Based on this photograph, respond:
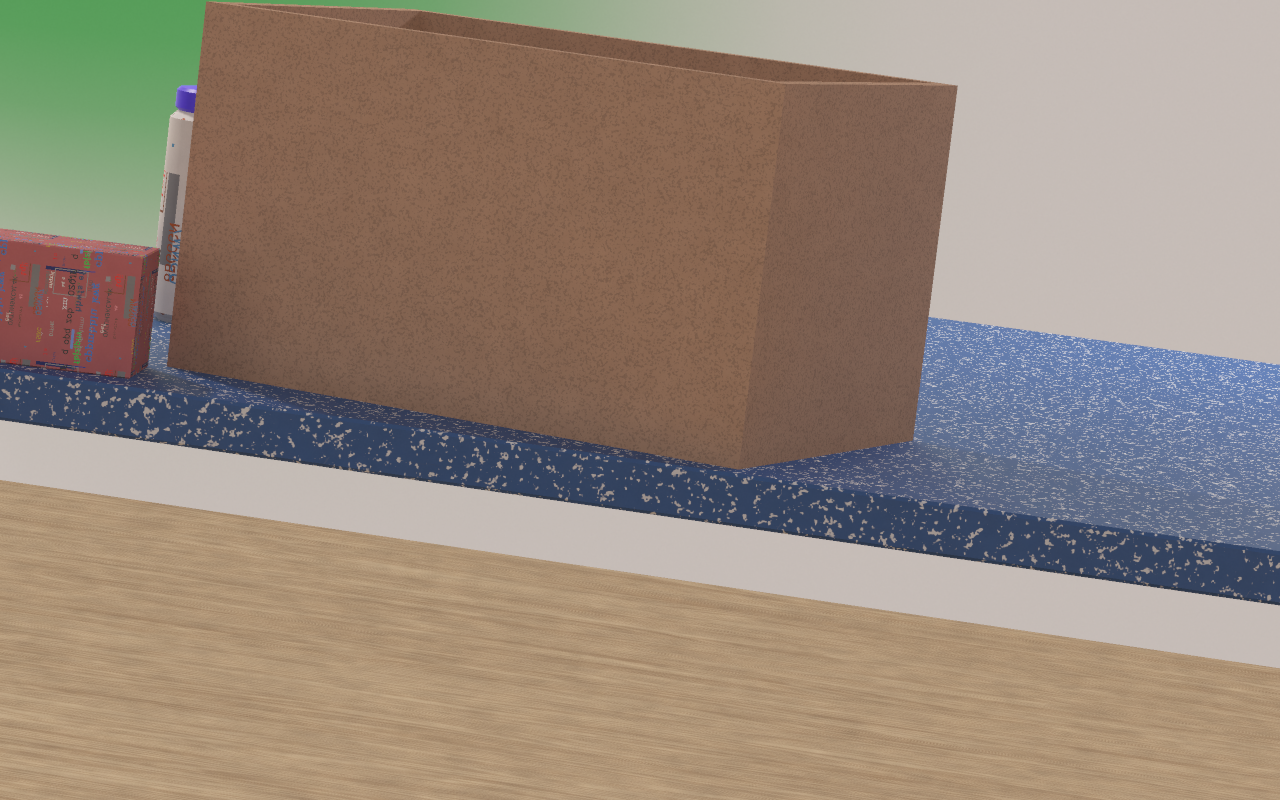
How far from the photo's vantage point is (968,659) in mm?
7094

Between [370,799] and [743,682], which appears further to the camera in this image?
[743,682]

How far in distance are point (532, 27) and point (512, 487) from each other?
0.423m

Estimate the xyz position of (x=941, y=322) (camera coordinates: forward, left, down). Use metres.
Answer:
(3.744, -0.235, -0.060)

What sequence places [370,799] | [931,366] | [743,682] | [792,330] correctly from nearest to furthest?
[792,330] < [931,366] < [370,799] < [743,682]

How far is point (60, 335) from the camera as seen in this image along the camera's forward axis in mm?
2803

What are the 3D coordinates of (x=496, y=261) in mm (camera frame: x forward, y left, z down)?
(2785, 83, -80)

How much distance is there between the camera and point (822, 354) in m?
2.810

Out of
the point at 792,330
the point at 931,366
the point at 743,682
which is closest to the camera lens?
the point at 792,330

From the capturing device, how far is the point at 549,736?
6.114 m

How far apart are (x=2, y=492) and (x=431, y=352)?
4.863 m

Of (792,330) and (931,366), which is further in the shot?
(931,366)

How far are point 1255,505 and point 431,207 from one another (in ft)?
1.698

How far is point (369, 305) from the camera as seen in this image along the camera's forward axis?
111.14 inches

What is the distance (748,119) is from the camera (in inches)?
106.74

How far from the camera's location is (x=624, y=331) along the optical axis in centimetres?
275.2

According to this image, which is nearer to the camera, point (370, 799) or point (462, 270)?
point (462, 270)

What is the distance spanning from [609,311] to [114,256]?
0.293 m

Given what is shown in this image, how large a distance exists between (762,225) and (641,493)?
0.545 feet

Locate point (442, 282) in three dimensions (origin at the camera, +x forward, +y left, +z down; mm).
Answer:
(2801, 115, -68)

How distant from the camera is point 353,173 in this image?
9.261 feet

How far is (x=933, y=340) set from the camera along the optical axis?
359.5cm

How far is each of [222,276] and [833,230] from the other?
14.52 inches
